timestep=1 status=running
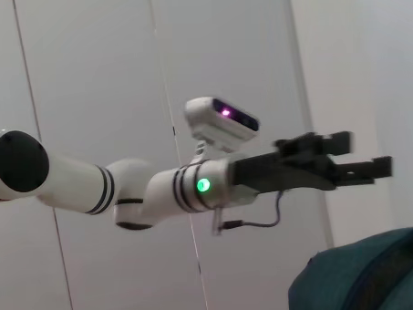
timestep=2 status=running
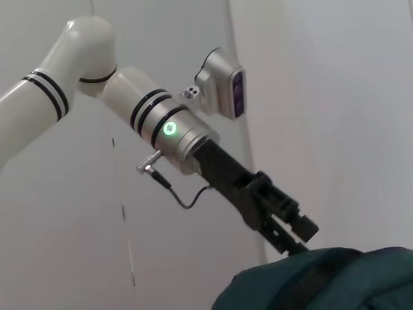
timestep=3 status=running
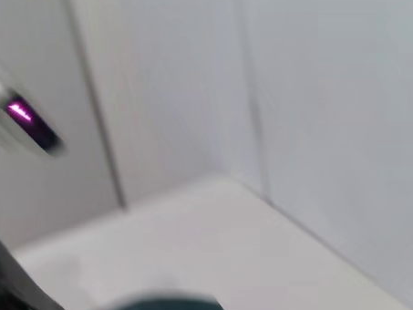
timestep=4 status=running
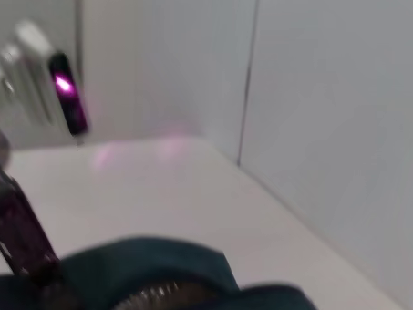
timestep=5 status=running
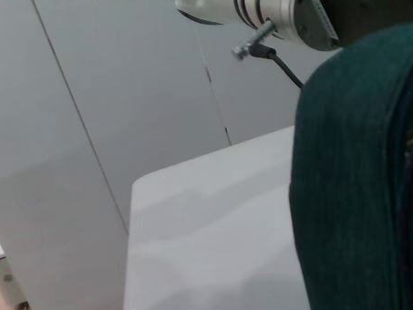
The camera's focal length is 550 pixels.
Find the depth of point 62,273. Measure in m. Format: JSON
{"result_m": 1.89}
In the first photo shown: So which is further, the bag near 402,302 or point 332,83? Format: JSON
{"result": "point 332,83"}
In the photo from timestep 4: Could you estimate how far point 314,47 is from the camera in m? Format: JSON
{"result_m": 0.61}
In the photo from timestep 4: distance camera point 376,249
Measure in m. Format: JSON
{"result_m": 0.58}
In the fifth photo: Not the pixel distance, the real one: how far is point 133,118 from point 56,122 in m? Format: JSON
{"result_m": 0.23}
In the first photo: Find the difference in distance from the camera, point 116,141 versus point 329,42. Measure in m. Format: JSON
{"result_m": 0.31}
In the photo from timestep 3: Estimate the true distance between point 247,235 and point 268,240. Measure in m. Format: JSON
{"result_m": 0.03}
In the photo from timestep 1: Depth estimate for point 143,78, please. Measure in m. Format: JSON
{"result_m": 1.52}
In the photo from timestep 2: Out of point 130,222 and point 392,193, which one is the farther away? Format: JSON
{"result": "point 130,222"}
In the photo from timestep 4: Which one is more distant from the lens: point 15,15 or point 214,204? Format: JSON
{"result": "point 15,15"}
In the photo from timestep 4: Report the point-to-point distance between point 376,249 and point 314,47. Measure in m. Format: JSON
{"result_m": 0.23}
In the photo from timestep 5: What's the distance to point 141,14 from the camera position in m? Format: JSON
{"result_m": 1.47}
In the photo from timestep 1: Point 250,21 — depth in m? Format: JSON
{"result_m": 1.47}
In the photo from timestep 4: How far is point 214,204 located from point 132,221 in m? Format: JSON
{"result_m": 0.12}
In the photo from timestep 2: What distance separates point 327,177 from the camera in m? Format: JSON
{"result_m": 1.08}
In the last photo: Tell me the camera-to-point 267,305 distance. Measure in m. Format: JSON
{"result_m": 0.41}
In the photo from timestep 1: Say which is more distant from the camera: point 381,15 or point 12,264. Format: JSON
{"result": "point 12,264"}
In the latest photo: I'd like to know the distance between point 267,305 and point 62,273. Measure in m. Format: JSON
{"result_m": 1.60}
